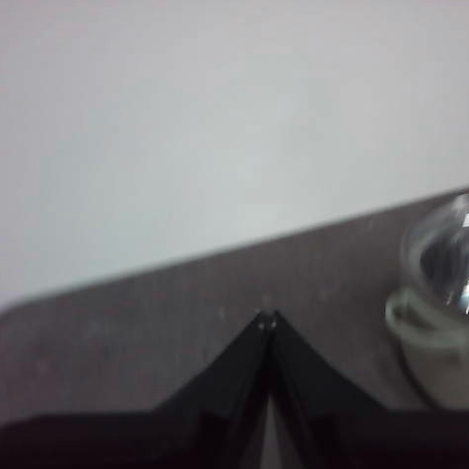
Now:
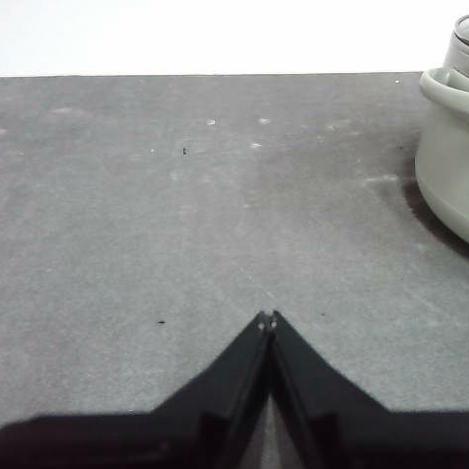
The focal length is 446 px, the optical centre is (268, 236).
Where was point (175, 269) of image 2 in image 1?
out of view
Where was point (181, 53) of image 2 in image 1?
[184, 243]
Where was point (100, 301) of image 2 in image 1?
out of view
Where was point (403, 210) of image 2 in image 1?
[403, 385]
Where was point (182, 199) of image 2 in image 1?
hidden
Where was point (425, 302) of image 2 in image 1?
out of view
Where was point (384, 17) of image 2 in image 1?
[345, 173]
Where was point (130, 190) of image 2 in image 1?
hidden
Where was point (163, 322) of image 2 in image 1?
out of view
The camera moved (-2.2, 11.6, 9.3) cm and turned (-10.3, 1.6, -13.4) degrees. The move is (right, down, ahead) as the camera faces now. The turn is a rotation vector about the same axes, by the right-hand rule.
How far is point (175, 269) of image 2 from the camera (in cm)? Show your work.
Same point in image 1: out of view, so can't triangulate
Estimated depth ≈ 31.9 cm
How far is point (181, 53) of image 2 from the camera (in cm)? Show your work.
Same point in image 1: (184, 243)
Lens distortion: small
Corrected for the turn = (184, 243) rotated by (10.3, -1.6, 13.4) degrees = (180, 141)
Parallax in y = 141 − 53 = 88 px
Pixels from centre = 141 − 236 = -95 px
Depth = (focal length × move down − pixels from centre × move ahead) ÷ parallax = (446 × 11.6 − (-95) × 9.3) ÷ 88 = (5173.6 − (-883.5)) ÷ 88 = 6057.1 ÷ 88 = 68.8 cm
